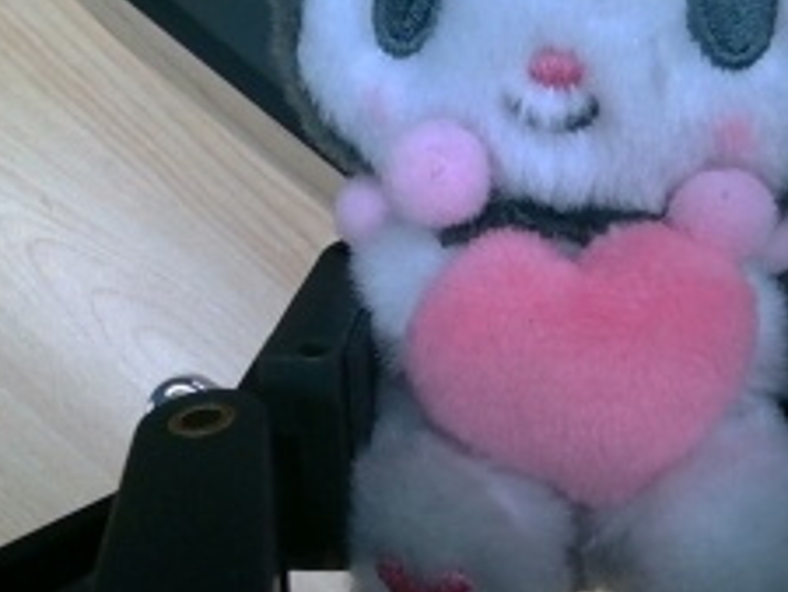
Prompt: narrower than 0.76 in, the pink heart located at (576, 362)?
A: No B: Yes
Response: A

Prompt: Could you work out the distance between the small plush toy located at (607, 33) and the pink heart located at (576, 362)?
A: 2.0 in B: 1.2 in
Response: B

